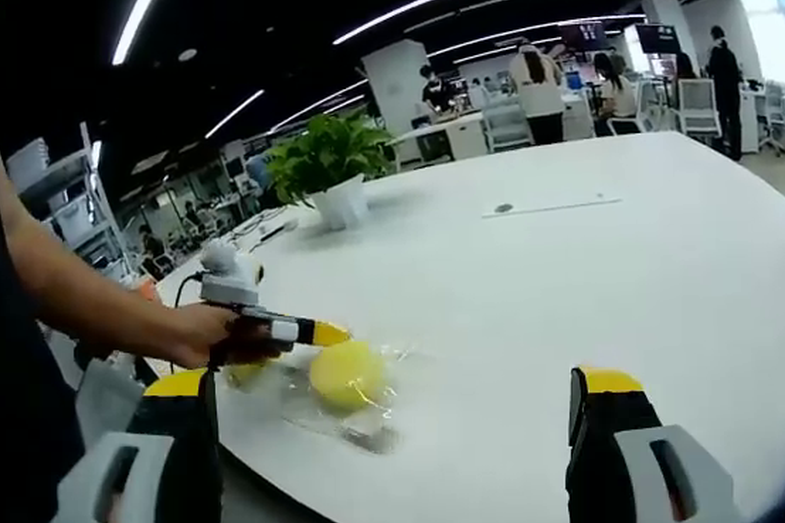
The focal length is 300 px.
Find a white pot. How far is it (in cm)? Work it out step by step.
Position in the image: (342, 206)
Endpoints: (322, 215), (364, 198)
Size in pixels = √((364 - 322)² + (215 - 198)²) = 45 px
Physical size ≈ 12.9 cm
Distance = focal length × physical size / size in pixels = 300 × 12.9 / 45 = 86.0 cm
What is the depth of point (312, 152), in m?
0.736
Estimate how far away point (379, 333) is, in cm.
38.1
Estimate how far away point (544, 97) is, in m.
2.250
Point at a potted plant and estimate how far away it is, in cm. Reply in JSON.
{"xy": [323, 166], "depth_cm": 75.6}
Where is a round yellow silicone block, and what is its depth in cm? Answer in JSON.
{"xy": [345, 372], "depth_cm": 27.7}
